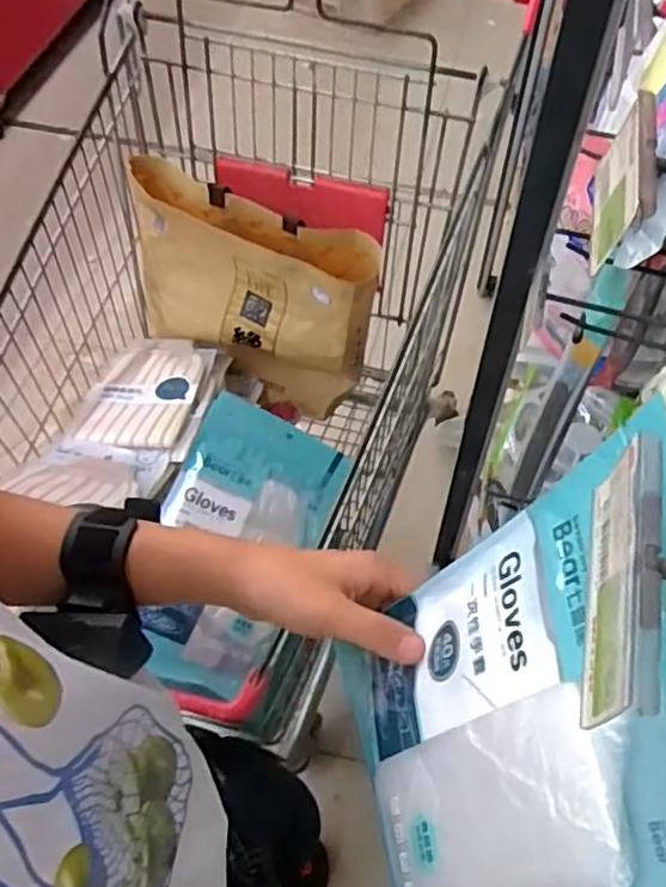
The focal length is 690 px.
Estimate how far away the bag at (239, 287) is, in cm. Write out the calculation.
Edge pixels: (129, 185), (380, 279)
Real size ≈ 40.1 cm
Size in the image = √((380 - 129)² + (279 - 185)²) = 268 px
Distance = focal length · real size / size in the image = 690 · 40.1 / 268 = 103.2 cm
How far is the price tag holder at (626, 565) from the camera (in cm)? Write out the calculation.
Edge pixels: (630, 441), (624, 712)
Real size ≈ 8.1 cm
Size in the image = √((630 - 624)² + (712 - 441)²) = 271 px
Distance = focal length · real size / size in the image = 690 · 8.1 / 271 = 20.6 cm
